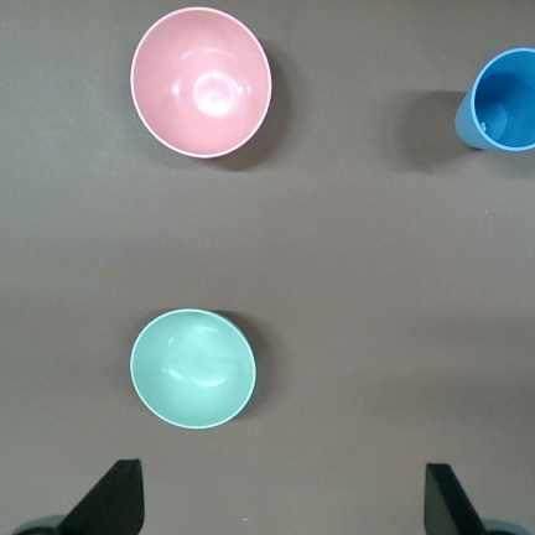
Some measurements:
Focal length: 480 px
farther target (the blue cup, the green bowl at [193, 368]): the green bowl
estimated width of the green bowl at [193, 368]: 13.5 centimetres
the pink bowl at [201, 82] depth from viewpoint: 49.7 centimetres
